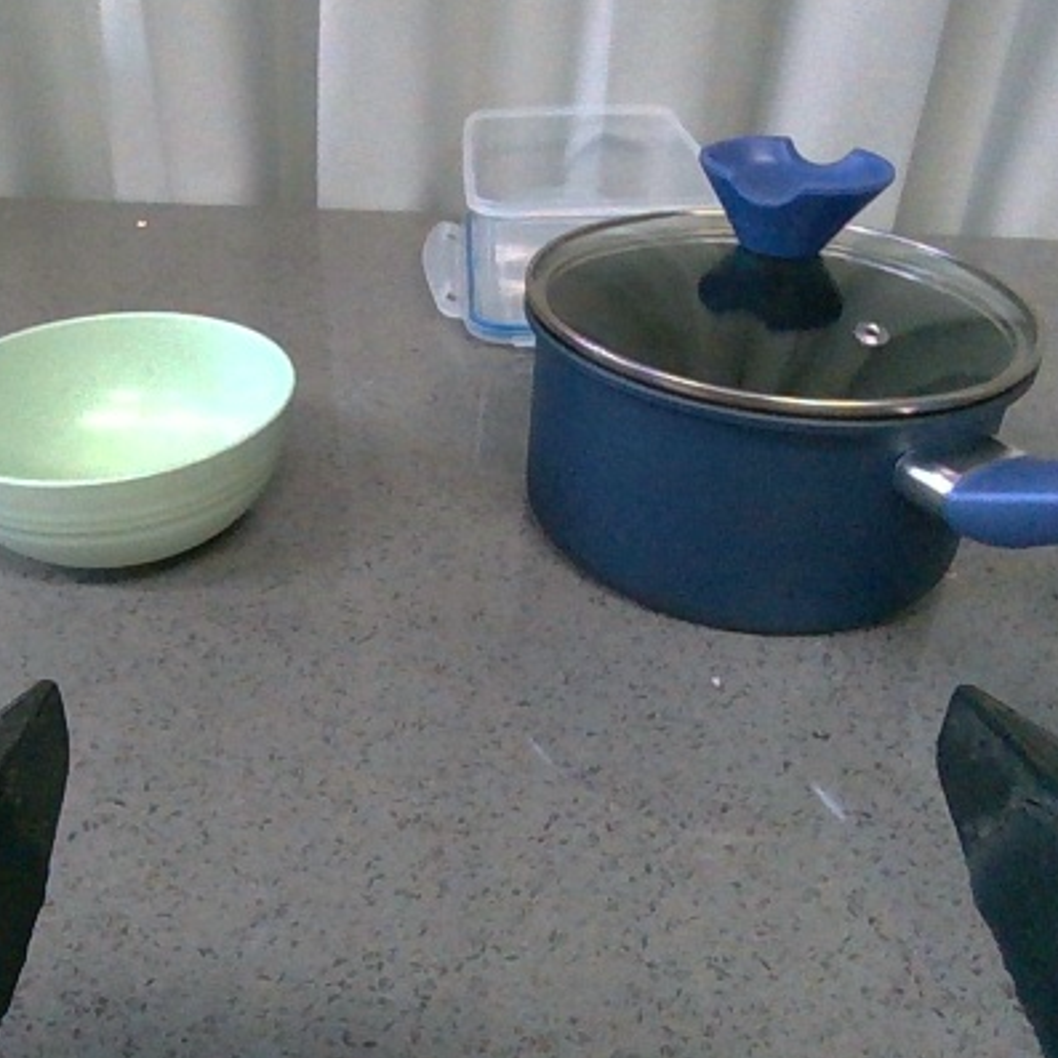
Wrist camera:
Which object lies further away from the lens, the blue knob or the green bowl?

The green bowl.

The blue knob less wide than 9 centimeters? (yes/no)

Yes.

